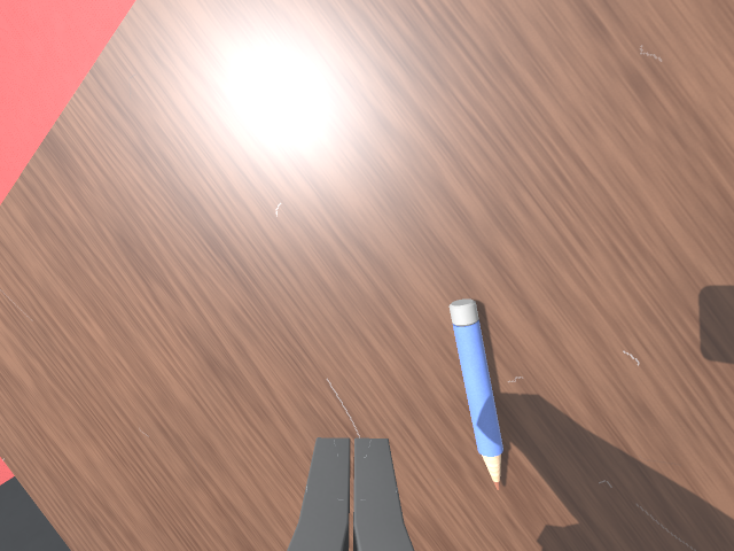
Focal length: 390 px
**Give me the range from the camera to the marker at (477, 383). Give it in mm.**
The camera is 176 mm from the marker at (477, 383).

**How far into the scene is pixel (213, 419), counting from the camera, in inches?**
That's 9.4 in.

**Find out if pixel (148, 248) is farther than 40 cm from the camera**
No

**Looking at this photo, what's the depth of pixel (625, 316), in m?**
Pixel (625, 316) sits about 0.165 m away.

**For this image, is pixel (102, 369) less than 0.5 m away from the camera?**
Yes

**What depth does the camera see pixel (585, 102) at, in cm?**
Depth: 15.2 cm.

